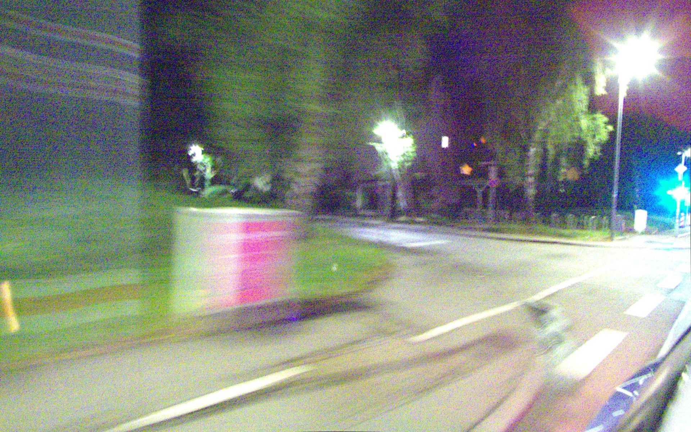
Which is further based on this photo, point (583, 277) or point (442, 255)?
point (442, 255)

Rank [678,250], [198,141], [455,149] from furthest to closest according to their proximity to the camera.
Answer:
1. [455,149]
2. [678,250]
3. [198,141]

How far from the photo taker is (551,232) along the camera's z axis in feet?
61.1

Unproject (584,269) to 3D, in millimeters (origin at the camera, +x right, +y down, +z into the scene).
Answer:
(6078, 1371, 8904)

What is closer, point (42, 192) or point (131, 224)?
point (131, 224)

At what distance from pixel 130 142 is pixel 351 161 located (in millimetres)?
8199

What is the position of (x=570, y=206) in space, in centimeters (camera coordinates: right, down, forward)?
(2449, -52, 3817)

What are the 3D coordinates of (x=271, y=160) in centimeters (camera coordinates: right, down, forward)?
(-120, -86, 615)

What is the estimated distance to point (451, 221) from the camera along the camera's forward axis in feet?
76.8

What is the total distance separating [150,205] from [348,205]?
97.2 ft

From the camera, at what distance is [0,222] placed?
4955 millimetres

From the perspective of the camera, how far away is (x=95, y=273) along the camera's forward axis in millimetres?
4582

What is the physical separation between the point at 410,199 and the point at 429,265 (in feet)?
58.5

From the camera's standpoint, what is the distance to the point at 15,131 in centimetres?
873

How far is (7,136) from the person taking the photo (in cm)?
920

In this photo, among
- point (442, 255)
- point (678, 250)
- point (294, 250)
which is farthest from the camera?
point (678, 250)

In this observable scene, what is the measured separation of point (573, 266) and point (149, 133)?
12.6 meters

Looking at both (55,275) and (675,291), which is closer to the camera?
(55,275)

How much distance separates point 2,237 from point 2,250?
17cm

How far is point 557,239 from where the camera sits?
15.0 m

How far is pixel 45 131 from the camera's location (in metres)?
9.98

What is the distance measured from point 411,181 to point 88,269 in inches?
966

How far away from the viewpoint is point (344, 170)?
3788cm
